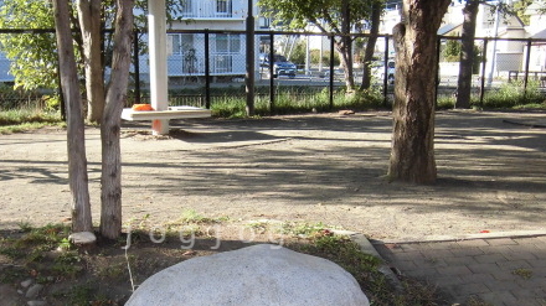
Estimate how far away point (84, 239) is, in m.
3.96
